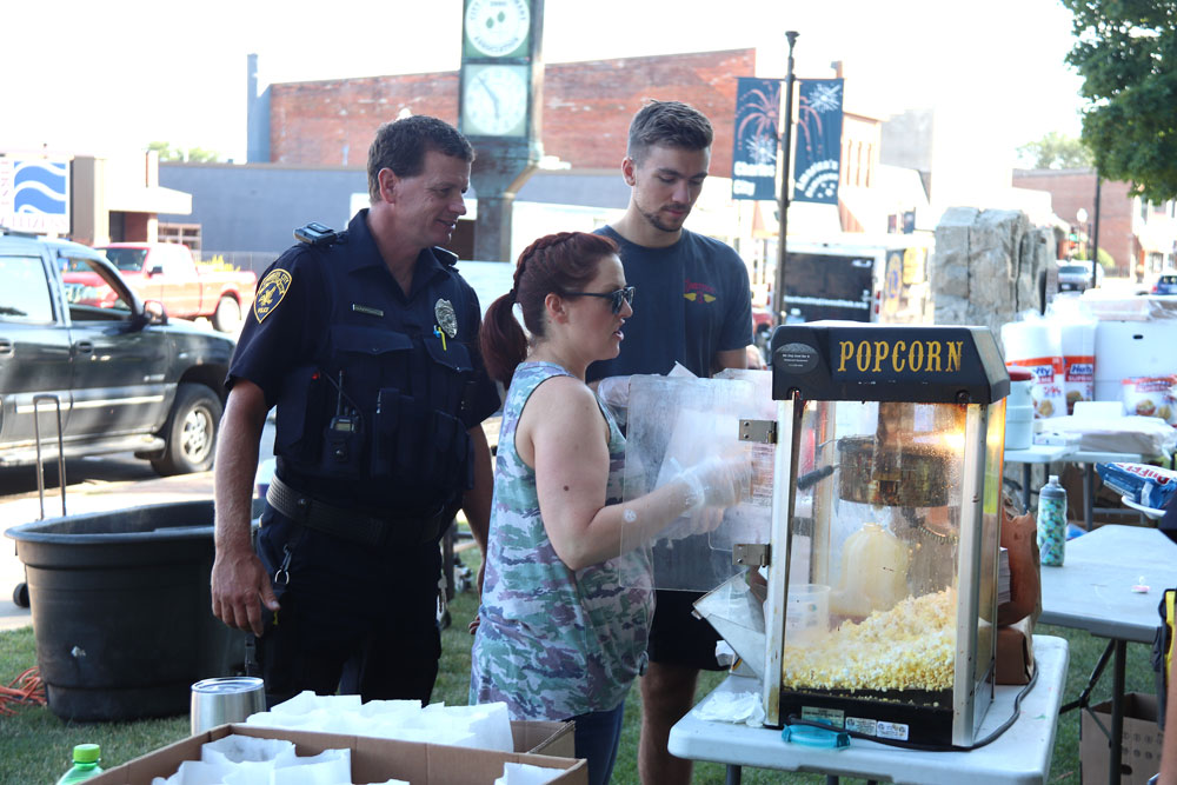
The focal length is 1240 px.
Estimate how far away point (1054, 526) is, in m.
3.94
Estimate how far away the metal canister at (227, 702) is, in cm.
196.1
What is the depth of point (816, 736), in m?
2.12
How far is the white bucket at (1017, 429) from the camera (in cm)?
602.7
